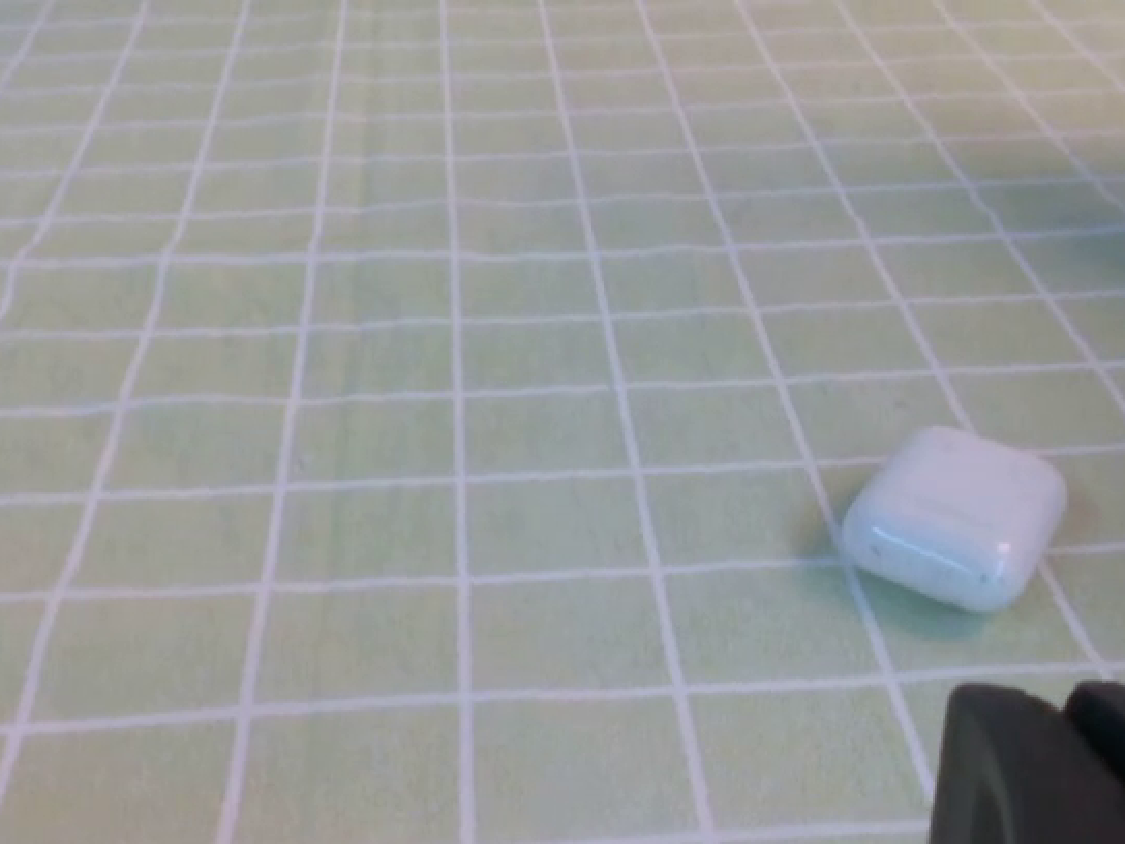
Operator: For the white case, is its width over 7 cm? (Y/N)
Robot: N
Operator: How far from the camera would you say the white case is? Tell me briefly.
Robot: About 29.7 cm.
